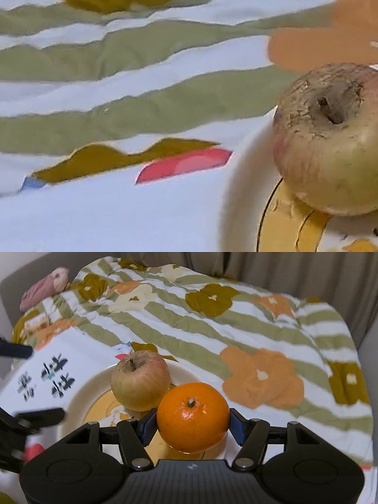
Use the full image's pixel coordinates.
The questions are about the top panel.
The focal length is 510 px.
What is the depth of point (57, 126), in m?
0.648
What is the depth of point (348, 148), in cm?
21.2
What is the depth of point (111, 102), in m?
0.650
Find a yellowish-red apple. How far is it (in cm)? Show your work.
Pixel: (346, 140)
Edges: (341, 64), (353, 216)
Apparent size = sqrt((353 - 341)^2 + (216 - 64)^2) = 152 px
Real size ≈ 7.0 cm
Distance = focal length * real size / apparent size = 510 * 7.0 / 152 = 23.5 cm
